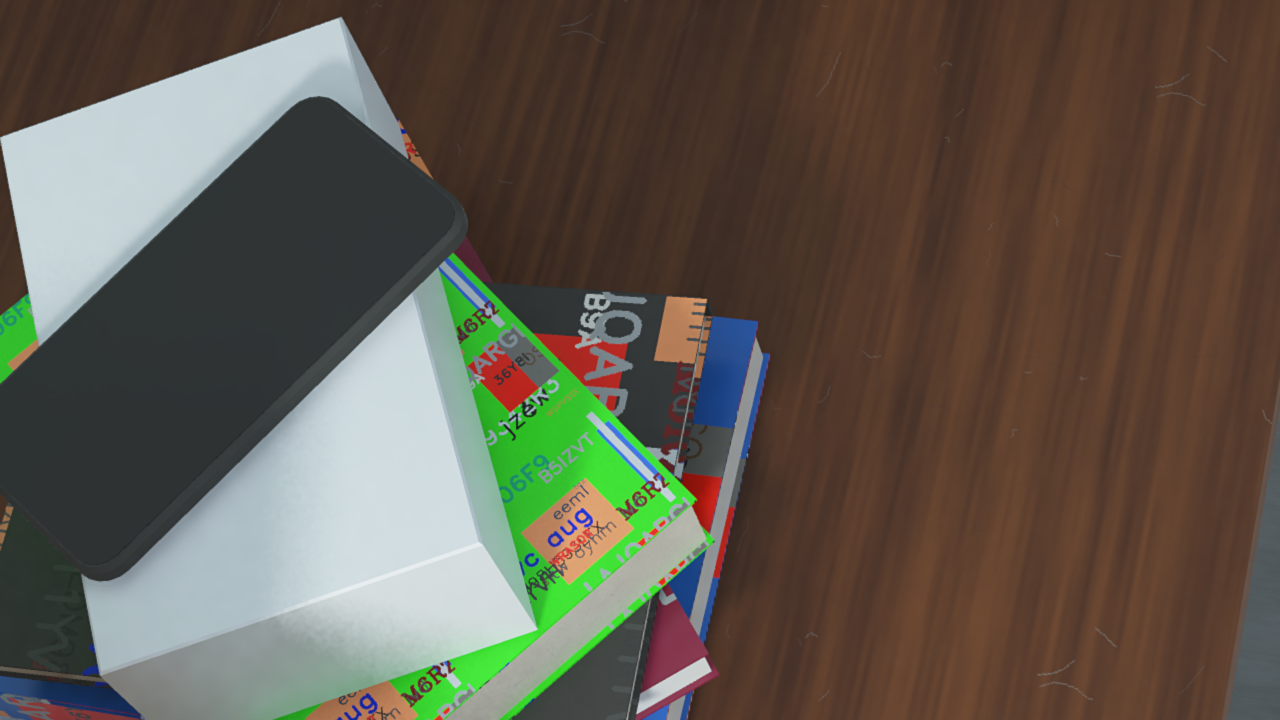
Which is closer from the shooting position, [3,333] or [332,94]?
[332,94]

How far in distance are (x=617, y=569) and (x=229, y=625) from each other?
11.7 centimetres

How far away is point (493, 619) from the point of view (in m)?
0.772

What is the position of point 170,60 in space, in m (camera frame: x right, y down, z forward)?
(-0.172, -0.109, 1.014)

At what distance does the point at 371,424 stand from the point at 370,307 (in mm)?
33

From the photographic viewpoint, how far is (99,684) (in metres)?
0.853

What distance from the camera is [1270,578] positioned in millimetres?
1413

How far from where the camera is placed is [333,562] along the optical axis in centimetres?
73.8

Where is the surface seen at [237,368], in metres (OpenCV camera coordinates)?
(-0.110, 0.002, 0.761)

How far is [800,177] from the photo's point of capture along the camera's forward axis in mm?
937

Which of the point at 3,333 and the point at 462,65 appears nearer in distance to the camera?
the point at 3,333

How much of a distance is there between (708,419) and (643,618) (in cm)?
8.4

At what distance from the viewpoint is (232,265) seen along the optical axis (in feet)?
2.549

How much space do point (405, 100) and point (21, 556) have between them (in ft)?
0.730

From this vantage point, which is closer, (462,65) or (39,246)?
(39,246)

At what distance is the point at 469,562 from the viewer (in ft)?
2.422

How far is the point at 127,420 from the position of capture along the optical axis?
761mm
